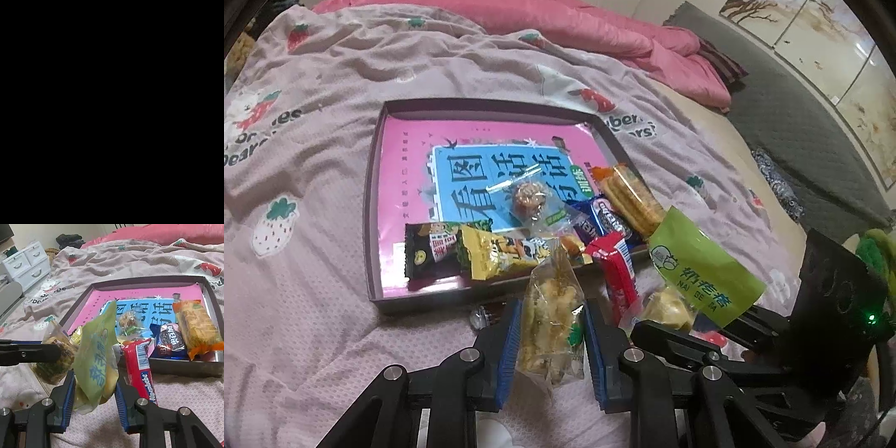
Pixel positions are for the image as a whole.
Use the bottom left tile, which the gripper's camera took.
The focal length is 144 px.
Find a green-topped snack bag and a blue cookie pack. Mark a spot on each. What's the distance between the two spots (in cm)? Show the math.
Green-topped snack bag: at (97, 358), depth ≈ 10.3 cm
Blue cookie pack: at (169, 341), depth ≈ 17.3 cm
Gap in the image plane ≈ 9.8 cm
Depth gap = 17.3 - 10.3 = 7.0 cm
Total distance = √(gap in the image plane² + depth gap²) = √(9.8² + 7.0²) = 12.0 cm
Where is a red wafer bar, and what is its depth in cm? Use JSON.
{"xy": [140, 372], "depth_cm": 14.1}
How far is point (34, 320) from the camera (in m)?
0.452
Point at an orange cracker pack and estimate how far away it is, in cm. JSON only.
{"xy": [199, 328], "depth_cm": 13.5}
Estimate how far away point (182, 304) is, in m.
0.177
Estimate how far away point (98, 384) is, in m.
0.098
